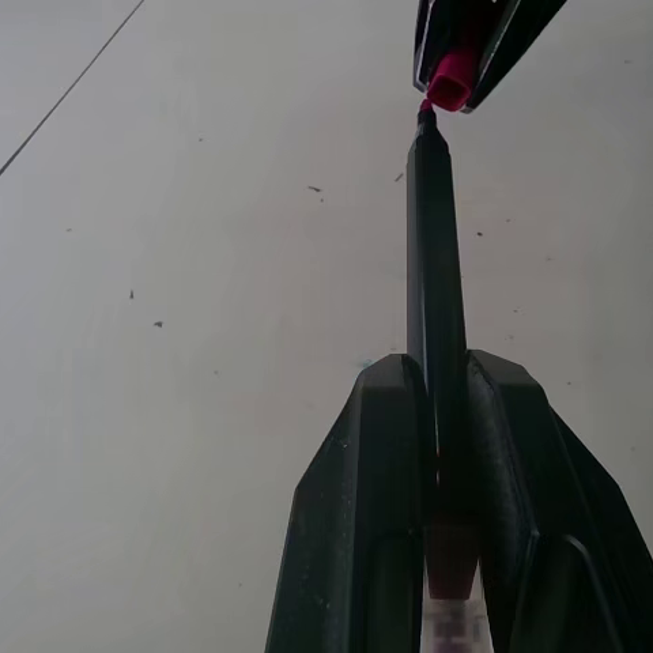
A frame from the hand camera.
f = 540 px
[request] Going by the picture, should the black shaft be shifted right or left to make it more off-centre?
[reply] right
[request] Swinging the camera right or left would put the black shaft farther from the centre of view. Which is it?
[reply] left
